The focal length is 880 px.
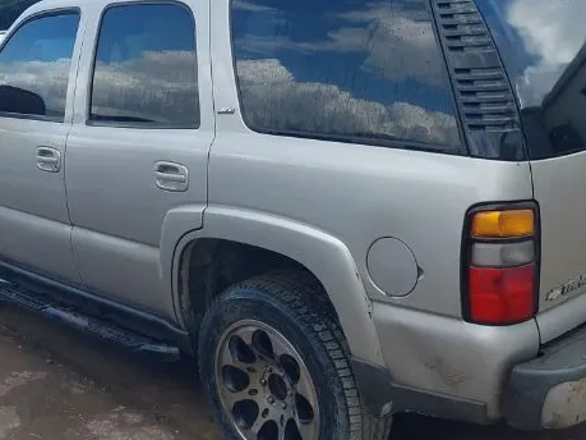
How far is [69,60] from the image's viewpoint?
163 inches

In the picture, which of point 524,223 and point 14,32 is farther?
point 14,32

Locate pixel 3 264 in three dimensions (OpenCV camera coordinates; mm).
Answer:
(-1571, 238, 4759)

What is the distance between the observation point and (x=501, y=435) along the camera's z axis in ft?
12.3

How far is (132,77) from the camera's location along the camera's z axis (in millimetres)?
3814

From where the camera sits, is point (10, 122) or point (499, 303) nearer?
point (499, 303)

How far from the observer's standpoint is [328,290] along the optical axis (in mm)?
2938

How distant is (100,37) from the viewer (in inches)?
157

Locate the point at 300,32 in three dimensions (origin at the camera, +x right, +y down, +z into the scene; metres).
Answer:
(0.03, -0.68, 3.14)

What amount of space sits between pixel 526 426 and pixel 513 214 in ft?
2.09

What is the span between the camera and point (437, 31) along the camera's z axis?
2.73 metres

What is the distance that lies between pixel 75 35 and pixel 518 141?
2389 mm

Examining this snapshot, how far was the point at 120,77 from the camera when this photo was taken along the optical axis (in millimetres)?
3874

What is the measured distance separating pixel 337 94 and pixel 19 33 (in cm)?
227

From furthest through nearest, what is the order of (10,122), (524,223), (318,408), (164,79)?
(10,122) → (164,79) → (318,408) → (524,223)

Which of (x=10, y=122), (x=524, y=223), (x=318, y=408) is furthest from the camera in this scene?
(x=10, y=122)

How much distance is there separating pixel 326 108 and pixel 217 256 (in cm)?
86

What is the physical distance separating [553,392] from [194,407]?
1984 mm

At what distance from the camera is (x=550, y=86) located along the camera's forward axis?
8.95 feet

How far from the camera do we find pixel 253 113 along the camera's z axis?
3.26 meters

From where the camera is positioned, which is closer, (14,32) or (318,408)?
(318,408)

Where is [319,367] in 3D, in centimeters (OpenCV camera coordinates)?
(9, 50, 302)

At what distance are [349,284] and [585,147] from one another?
864 millimetres
